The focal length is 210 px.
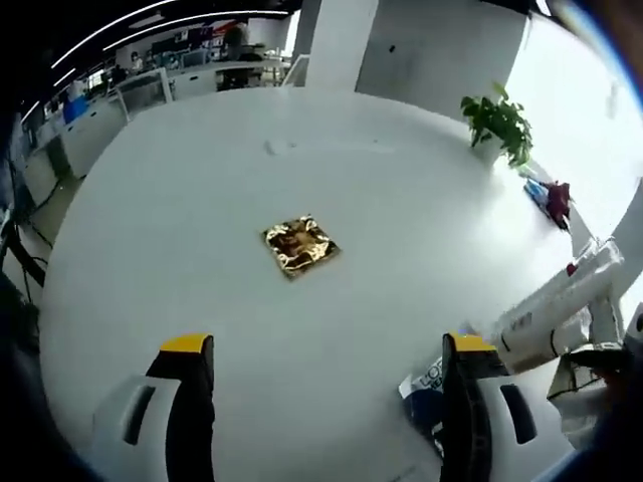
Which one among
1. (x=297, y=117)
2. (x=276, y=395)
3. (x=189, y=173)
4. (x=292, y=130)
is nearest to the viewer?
(x=276, y=395)

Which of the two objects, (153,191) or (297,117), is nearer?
(153,191)

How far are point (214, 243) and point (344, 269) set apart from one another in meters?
0.137

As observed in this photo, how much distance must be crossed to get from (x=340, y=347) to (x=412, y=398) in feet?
0.267

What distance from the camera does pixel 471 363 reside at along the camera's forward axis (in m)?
0.066

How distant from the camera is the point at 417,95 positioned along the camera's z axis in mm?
2120

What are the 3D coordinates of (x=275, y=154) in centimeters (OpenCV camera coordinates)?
(-8.3, -14.4, 32.8)

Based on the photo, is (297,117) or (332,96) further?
(332,96)

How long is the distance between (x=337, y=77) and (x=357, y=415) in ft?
9.684

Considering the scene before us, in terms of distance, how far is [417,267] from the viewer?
22.7 cm

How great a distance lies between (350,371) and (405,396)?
55 mm

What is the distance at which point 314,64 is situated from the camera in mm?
1865

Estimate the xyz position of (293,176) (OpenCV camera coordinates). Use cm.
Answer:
(-4.6, -9.2, 29.4)

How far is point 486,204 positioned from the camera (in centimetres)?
38.2

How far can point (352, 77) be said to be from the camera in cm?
216.8

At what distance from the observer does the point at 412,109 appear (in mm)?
876

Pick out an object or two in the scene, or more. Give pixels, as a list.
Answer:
- potted green plant (499, 122)

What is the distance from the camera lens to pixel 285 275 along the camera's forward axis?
195mm
